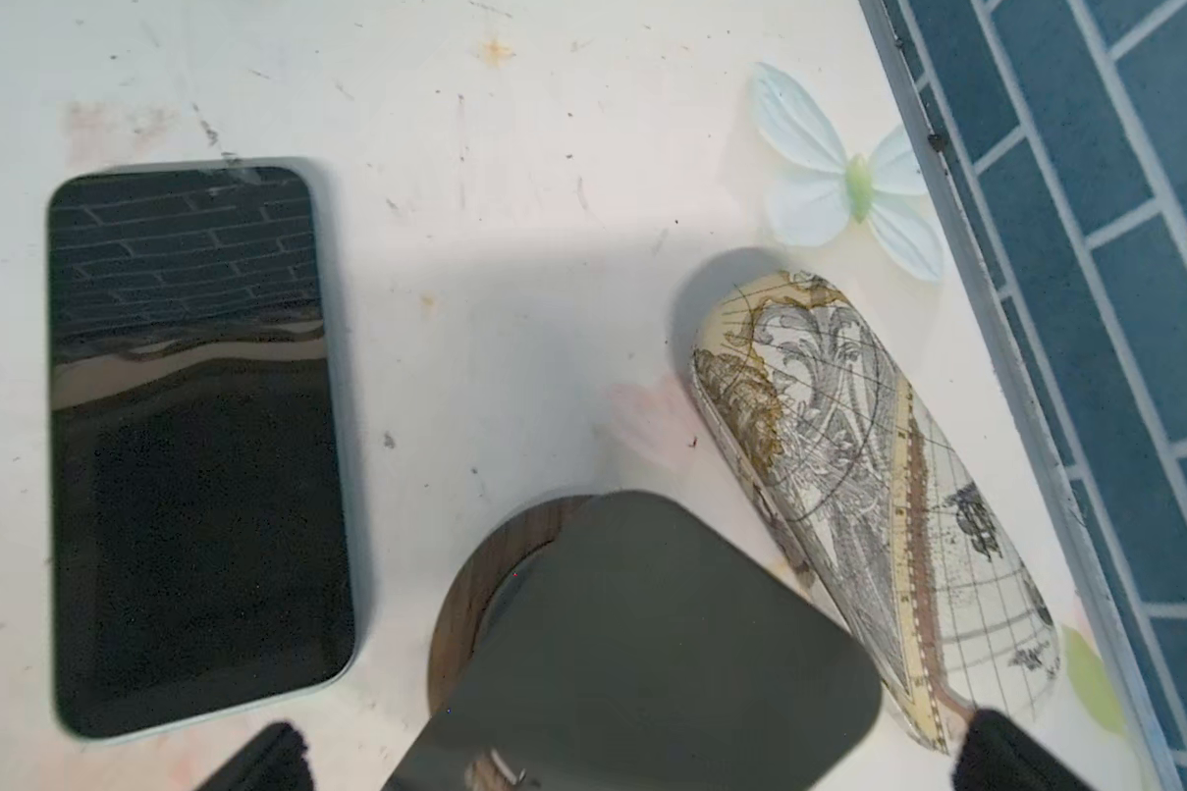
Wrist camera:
How long is the black phone @ (203, 554) at its longest point? Use cm. Leave out the unit.
Answer:
14.8
